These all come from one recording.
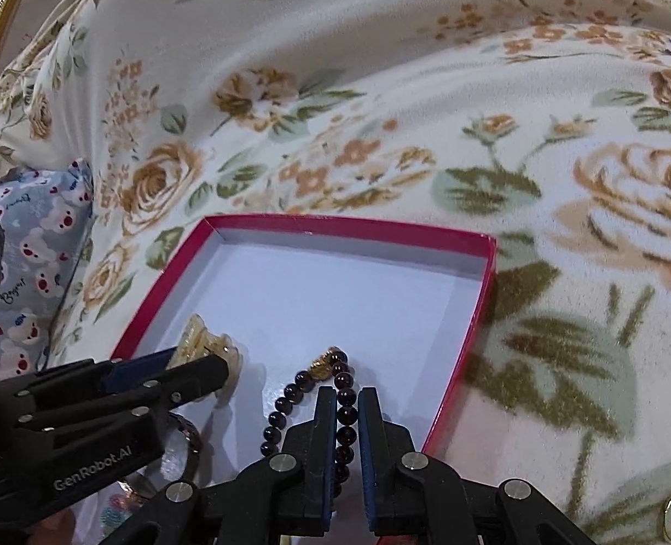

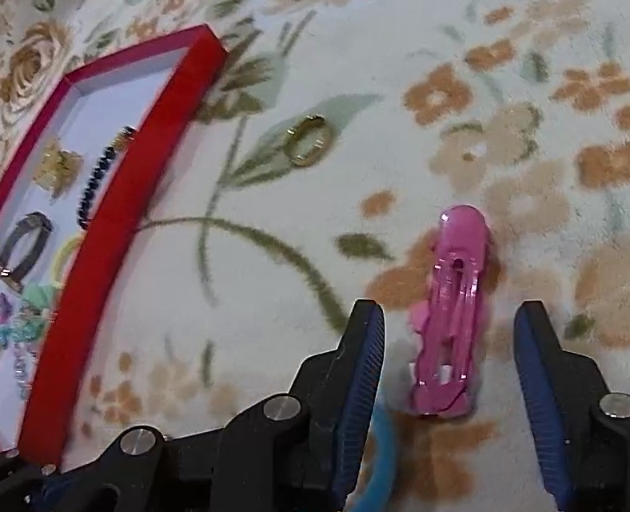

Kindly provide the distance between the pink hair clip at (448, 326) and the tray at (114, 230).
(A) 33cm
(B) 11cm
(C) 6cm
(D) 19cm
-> D
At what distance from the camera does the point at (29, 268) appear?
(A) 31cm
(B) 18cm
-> A
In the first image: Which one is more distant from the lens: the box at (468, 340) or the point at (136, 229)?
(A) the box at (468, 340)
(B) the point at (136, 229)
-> B
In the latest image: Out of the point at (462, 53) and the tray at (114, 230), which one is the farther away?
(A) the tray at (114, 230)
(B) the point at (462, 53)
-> A
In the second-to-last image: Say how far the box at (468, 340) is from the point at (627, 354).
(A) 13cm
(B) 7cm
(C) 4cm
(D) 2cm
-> B
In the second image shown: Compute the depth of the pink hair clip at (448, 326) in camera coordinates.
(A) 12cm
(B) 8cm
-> A
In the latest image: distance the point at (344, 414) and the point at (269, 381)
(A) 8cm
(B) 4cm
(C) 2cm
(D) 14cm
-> A
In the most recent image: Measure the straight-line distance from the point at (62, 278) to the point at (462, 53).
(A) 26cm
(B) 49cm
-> A
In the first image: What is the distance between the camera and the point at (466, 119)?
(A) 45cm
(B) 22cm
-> B
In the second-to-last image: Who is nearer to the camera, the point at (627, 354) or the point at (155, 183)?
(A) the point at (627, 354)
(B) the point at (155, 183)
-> A
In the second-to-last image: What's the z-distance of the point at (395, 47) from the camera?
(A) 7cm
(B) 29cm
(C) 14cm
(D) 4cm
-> B
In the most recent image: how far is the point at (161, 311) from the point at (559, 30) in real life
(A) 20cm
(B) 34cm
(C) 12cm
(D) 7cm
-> A
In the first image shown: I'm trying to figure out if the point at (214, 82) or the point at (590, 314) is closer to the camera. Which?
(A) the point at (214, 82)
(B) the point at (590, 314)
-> B
